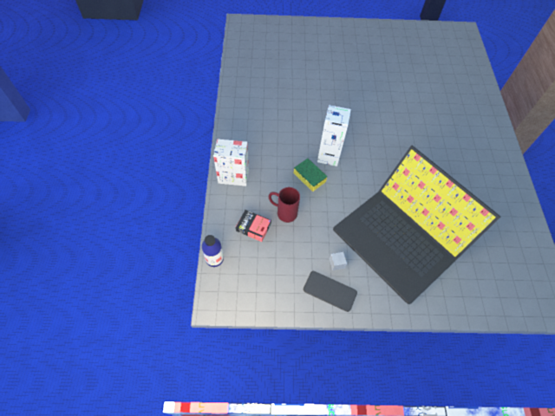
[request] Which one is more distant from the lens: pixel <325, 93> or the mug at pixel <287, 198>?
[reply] Pixel <325, 93>
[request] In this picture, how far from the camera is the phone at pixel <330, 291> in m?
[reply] 1.24 metres
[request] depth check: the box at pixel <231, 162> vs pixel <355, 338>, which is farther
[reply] Pixel <355, 338>
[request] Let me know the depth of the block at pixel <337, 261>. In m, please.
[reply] 1.25 metres
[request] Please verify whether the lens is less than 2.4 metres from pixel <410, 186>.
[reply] Yes
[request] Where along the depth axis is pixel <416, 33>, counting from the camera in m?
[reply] 1.86 metres
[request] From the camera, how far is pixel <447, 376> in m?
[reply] 1.76 metres
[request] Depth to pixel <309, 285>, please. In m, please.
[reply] 1.25 metres
